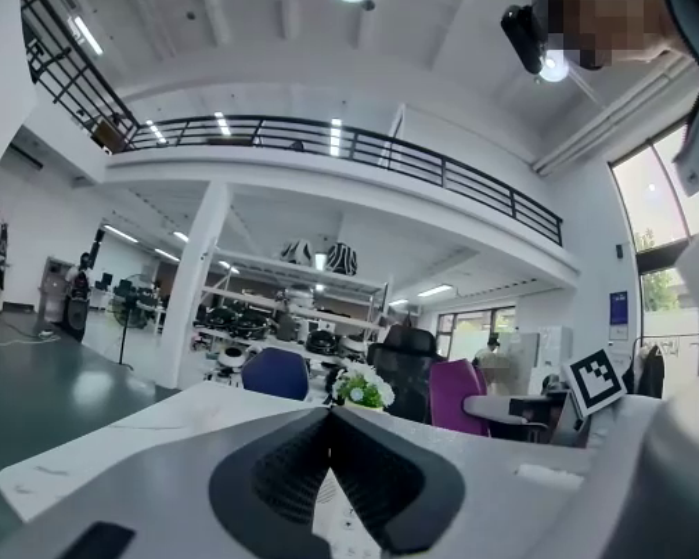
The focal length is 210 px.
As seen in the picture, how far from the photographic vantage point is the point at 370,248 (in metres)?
3.857

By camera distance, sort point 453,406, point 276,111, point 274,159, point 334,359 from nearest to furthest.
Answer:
point 453,406 → point 334,359 → point 274,159 → point 276,111

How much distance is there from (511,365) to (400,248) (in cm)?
285.9

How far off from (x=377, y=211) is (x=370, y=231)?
1026 mm

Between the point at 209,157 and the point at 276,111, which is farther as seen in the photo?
the point at 276,111

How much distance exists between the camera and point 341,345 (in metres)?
2.155

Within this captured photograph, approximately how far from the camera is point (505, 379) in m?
3.014

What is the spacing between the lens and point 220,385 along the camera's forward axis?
61.8 cm

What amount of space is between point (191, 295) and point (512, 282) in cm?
533.2

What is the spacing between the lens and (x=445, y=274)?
3.825m

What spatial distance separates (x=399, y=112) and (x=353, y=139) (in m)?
1.866

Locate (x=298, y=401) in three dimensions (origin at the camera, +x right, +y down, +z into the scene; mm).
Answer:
(-178, 436, 654)

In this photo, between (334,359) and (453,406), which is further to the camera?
(334,359)

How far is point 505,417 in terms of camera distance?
182 mm

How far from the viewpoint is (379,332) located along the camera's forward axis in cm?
203.3

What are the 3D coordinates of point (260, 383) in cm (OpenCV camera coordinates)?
(-53.4, 63.4, 110.5)

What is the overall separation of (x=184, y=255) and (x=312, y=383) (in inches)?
77.66

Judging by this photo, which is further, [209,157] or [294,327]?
[294,327]

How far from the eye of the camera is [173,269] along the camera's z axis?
433.4 cm

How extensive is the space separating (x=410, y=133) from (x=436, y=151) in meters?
0.510

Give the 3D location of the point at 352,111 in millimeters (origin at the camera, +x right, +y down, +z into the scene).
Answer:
(141, -4014, 4346)

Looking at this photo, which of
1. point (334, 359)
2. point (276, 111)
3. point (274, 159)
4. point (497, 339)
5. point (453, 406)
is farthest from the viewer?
point (276, 111)

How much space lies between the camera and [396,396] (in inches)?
45.67
